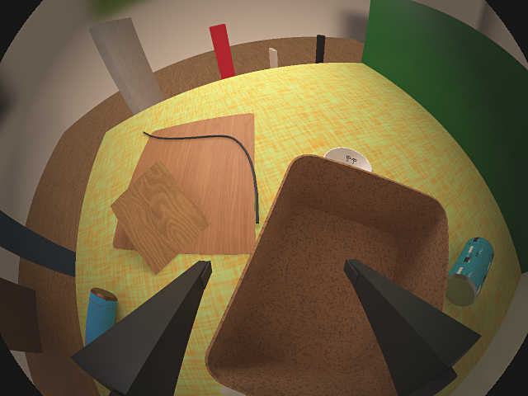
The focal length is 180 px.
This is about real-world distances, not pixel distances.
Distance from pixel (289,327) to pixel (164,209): 26 cm
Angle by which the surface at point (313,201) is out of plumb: 0 degrees
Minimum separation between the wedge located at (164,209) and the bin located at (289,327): 10 cm
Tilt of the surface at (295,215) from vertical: 90 degrees
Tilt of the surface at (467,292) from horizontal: 90 degrees
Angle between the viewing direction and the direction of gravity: 29 degrees
